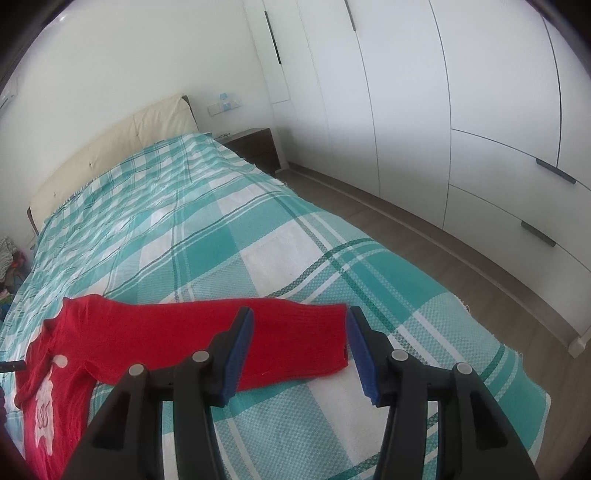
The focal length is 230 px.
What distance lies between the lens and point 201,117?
1.433 metres

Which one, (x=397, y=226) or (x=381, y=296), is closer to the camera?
(x=381, y=296)

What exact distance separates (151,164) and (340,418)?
149.7 centimetres

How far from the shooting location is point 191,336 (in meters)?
0.205

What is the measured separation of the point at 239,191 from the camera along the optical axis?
1.317 feet

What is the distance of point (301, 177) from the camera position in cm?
168.7

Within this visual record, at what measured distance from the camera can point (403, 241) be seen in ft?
3.068

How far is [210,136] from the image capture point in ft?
4.401

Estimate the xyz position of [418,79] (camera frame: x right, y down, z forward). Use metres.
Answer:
(0.422, -0.615, 0.535)

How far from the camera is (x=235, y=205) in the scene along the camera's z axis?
36.0cm

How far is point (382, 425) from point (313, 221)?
0.737 ft

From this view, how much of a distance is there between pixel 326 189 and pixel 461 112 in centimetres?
101.9

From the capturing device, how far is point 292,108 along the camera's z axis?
1389 mm

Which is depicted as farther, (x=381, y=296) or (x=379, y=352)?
(x=381, y=296)

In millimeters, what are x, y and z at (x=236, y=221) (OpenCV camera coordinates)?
(-90, -49, 320)

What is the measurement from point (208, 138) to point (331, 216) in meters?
1.247

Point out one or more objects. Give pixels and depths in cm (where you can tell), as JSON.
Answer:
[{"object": "sweater", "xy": [147, 325], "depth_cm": 22.6}, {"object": "dark nightstand", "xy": [255, 148], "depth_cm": 144.1}, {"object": "bed cover", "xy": [258, 240], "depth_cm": 27.8}, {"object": "cream headboard", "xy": [111, 148]}]

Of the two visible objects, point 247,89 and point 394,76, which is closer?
point 394,76
